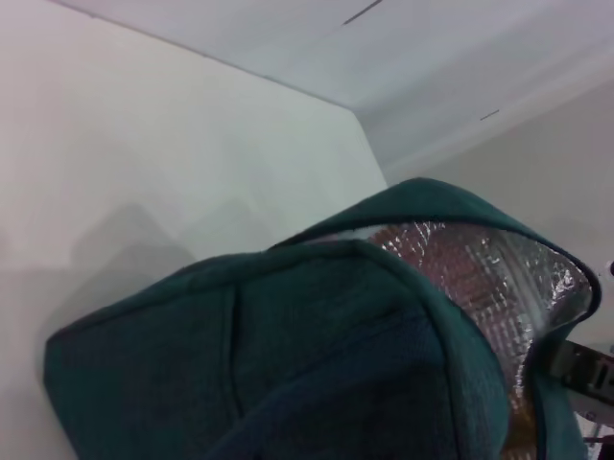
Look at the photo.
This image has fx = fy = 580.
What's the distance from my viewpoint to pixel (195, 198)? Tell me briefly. About 0.44 meters from the camera.
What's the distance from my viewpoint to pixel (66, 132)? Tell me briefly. About 0.35 meters from the camera.
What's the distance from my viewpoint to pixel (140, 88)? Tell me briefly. About 0.43 meters from the camera.
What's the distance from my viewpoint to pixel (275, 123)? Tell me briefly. About 0.61 meters from the camera.
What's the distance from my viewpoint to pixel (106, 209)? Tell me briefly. About 0.35 meters from the camera.
